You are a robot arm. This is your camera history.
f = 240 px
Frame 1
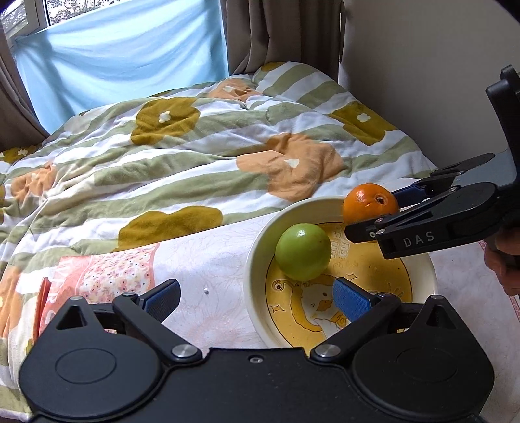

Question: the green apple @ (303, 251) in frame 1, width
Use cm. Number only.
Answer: 5.3

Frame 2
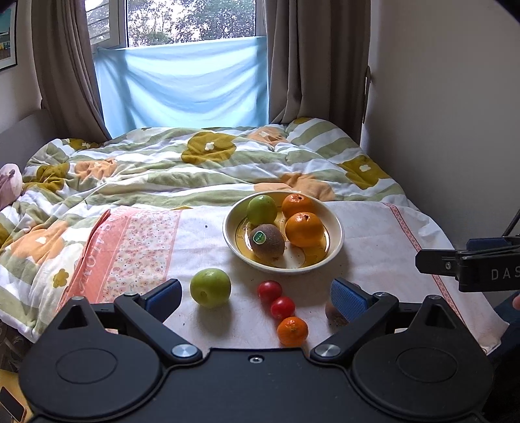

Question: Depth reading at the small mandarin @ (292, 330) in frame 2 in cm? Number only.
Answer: 26.2

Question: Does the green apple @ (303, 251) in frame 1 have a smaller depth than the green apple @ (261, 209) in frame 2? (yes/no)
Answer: yes

